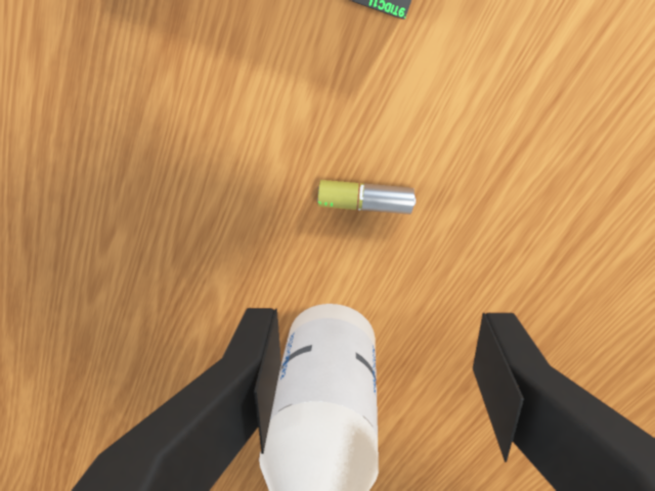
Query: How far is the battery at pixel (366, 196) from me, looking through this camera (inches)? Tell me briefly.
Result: Along the camera's viewing axis, the battery at pixel (366, 196) is 9.1 in out.
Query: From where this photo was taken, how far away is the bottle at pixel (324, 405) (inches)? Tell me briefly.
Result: The distance between the lens and the bottle at pixel (324, 405) is 8.2 in.
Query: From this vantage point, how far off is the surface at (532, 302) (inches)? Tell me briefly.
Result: The range from the camera to the surface at (532, 302) is 10.6 in.
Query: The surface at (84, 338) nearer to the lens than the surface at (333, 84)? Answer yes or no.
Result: No.
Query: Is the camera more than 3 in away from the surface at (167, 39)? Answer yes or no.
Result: Yes.
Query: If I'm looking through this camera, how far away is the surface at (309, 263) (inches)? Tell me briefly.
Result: The distance between the lens and the surface at (309, 263) is 10.6 in.
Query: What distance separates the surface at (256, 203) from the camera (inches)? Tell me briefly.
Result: The depth of the surface at (256, 203) is 10.0 in.
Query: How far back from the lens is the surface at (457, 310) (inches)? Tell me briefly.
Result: In this image, the depth of the surface at (457, 310) is roughly 10.9 in.
